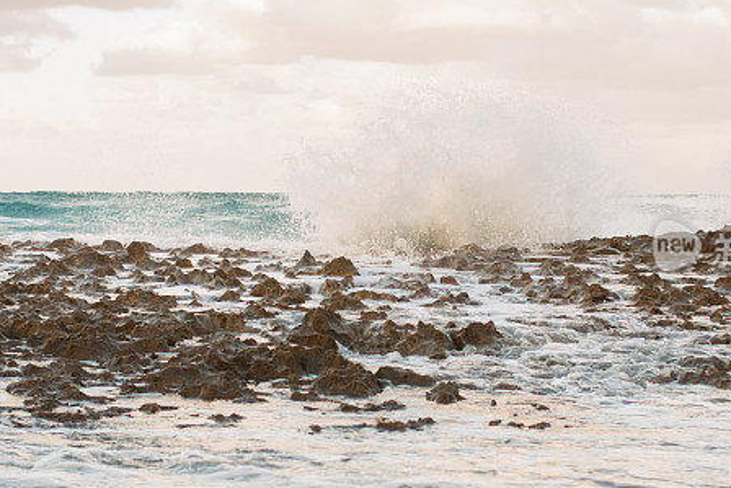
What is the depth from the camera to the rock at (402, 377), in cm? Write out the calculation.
Edges: (375, 373), (435, 382)
Physical span across the line of sight: about 37.2 cm
Span in the image = sqrt((435 - 375)^2 + (382 - 373)^2) = 61 px
Focal length: about 1130 px
Distance = focal length * physical span / span in the image = 1130 * 37.2 / 61 = 689.1 cm
